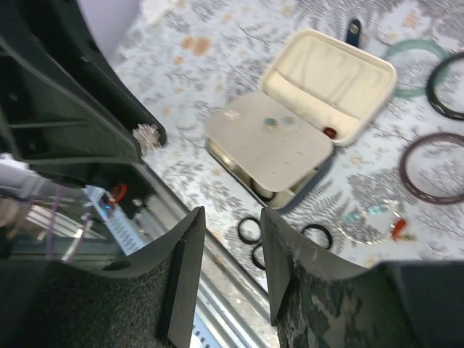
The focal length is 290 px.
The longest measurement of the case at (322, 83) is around 8.5 inches.
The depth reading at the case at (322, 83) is 14.4 inches.
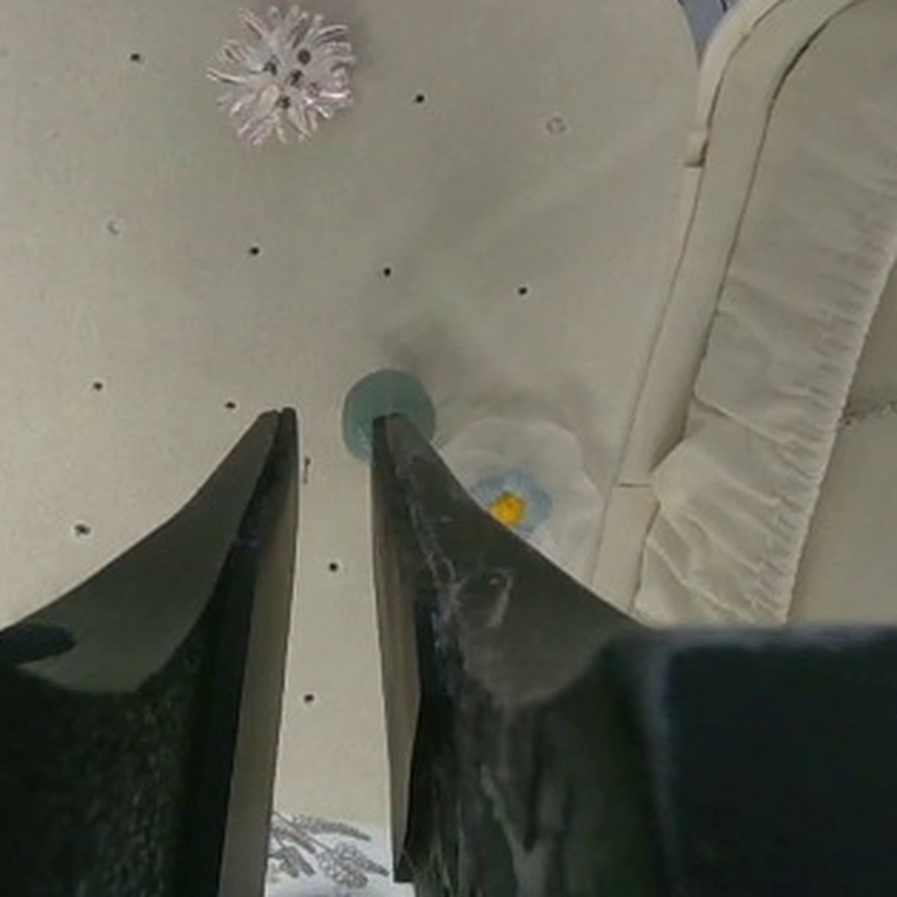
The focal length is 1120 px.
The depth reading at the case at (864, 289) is 5.7 inches.
